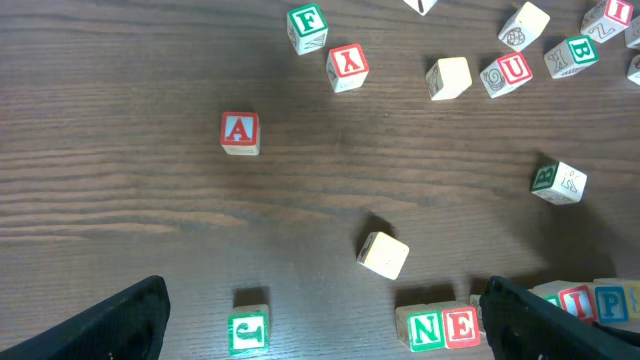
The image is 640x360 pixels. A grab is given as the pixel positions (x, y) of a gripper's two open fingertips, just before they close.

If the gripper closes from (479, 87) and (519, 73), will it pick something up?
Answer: Yes

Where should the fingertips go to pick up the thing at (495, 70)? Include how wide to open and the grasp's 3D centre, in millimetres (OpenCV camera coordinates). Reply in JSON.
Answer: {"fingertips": [[485, 109], [508, 50]], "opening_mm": 78, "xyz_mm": [185, -107, 340]}

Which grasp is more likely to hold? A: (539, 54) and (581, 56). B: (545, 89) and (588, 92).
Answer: A

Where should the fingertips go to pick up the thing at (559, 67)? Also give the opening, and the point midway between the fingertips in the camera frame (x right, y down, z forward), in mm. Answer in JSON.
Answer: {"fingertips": [[546, 35], [588, 83]], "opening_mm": 69, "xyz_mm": [271, -134, 355]}

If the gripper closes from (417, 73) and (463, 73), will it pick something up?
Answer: Yes

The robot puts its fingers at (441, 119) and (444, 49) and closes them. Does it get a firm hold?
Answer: Yes

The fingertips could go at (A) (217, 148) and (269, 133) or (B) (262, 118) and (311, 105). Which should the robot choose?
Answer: A

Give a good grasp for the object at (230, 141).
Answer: [[213, 136], [272, 139]]

